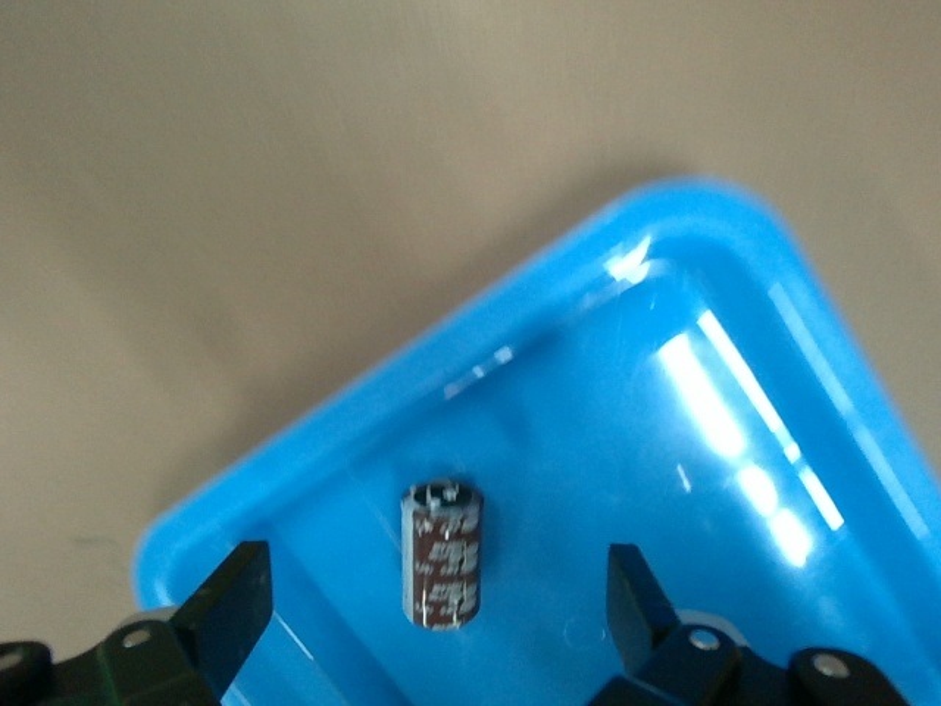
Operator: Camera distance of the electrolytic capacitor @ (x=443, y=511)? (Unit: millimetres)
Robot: 198
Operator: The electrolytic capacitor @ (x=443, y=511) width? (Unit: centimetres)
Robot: 2.7
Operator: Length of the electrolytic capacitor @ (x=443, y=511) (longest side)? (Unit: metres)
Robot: 0.053
